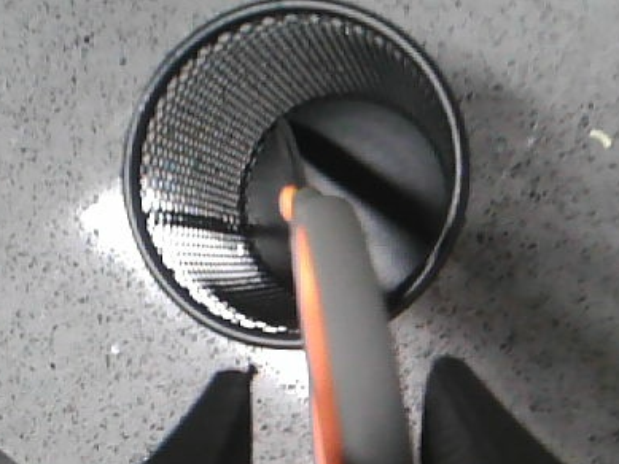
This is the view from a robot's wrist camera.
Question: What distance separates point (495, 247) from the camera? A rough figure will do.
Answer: approximately 28 centimetres

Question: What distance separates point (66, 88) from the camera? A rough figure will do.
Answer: approximately 31 centimetres

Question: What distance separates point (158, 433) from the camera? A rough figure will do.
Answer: approximately 30 centimetres

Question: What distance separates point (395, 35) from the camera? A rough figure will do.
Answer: approximately 20 centimetres

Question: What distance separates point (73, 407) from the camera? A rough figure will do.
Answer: approximately 31 centimetres

